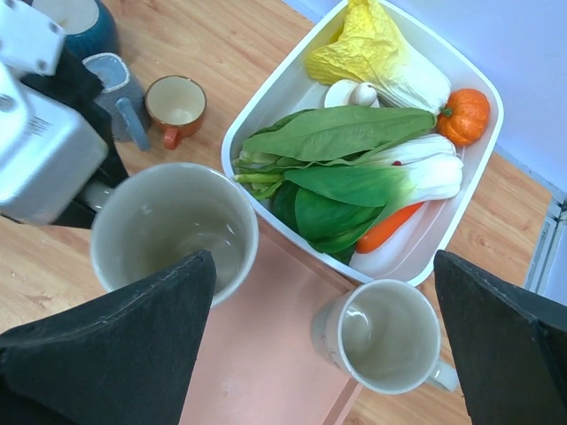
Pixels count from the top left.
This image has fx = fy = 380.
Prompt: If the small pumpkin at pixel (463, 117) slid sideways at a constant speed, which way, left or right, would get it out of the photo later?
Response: left

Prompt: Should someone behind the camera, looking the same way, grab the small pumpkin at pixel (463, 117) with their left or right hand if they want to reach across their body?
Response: left

